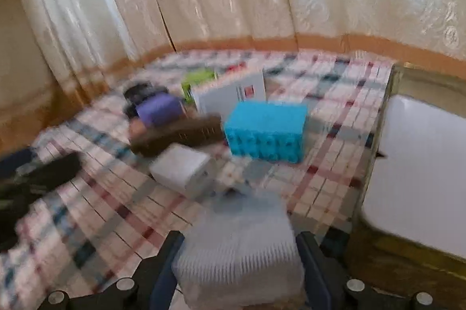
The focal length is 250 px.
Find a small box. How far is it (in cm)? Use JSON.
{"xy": [185, 170], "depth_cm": 19.1}
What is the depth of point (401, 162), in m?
0.161
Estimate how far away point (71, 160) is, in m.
0.119
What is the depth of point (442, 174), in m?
0.143
